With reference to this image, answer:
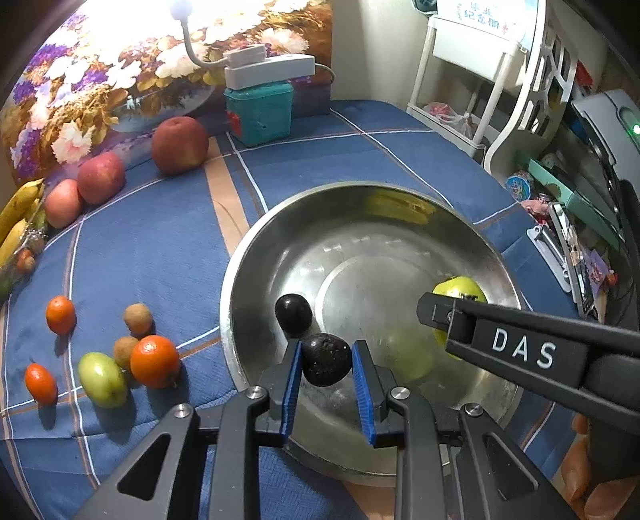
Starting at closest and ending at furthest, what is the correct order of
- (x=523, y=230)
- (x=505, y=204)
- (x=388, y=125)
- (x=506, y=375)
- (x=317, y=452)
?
(x=506, y=375), (x=317, y=452), (x=523, y=230), (x=505, y=204), (x=388, y=125)

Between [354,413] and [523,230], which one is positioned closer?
[354,413]

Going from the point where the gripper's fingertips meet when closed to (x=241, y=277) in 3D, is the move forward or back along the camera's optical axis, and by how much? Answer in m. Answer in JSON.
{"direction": "forward", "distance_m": 0.025}

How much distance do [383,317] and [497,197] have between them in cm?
30.6

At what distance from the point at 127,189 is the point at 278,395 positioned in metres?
0.34

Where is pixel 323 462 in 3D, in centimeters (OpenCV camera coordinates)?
(0.0, 9.2, 10.0)

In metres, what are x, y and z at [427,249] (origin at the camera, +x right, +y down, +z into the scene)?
(0.099, -0.030, 0.221)

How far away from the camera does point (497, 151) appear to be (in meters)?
0.32

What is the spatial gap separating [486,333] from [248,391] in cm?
8.2

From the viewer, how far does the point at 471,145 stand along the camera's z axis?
0.40 m

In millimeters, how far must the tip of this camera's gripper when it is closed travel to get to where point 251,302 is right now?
59

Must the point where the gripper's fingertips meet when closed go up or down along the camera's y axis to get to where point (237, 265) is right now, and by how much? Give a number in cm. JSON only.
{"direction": "up", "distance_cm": 4.5}

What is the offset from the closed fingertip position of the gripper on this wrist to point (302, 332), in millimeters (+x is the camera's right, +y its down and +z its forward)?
(-14, 0, 31)

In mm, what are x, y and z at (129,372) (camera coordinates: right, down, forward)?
(-148, 69, 133)

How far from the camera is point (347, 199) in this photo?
0.695 ft

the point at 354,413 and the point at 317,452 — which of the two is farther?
the point at 354,413

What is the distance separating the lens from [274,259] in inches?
7.21

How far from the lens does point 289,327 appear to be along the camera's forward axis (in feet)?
0.51

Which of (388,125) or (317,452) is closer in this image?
(317,452)

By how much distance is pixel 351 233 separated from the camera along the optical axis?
219mm

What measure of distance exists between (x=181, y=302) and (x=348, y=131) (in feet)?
1.12

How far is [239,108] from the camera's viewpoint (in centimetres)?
24.2

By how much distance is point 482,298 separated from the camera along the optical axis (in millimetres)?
124

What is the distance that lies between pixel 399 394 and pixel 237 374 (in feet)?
0.28

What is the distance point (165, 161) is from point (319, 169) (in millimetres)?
191

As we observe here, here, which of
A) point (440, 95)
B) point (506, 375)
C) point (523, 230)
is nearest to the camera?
point (506, 375)

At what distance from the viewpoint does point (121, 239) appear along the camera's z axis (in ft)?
0.63
